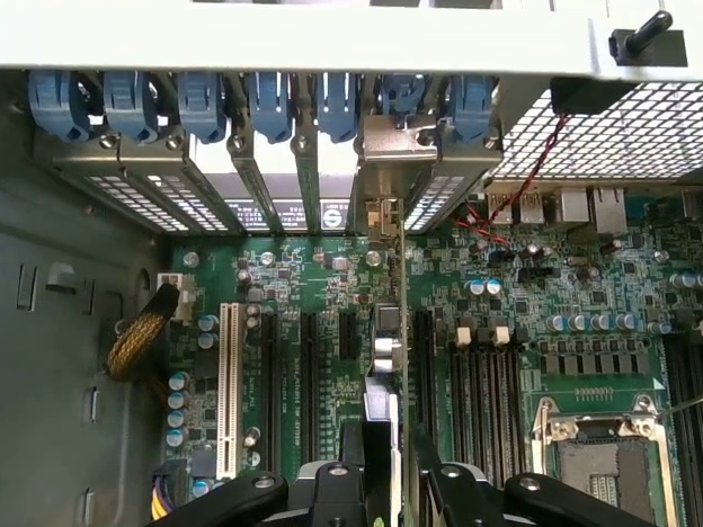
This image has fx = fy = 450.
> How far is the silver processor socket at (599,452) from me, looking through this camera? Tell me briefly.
In this image, the depth of the silver processor socket at (599,452) is roughly 9.3 in.
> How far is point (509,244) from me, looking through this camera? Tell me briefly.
In this image, the depth of point (509,244) is roughly 9.9 in.
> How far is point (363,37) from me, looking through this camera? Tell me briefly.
In this image, the depth of point (363,37) is roughly 4.0 in.
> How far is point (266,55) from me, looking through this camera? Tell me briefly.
In this image, the depth of point (266,55) is roughly 4.0 in.
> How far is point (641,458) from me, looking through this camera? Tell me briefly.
In this image, the depth of point (641,458) is roughly 9.3 in.
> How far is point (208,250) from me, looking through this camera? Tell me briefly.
In this image, the depth of point (208,250) is roughly 9.6 in.
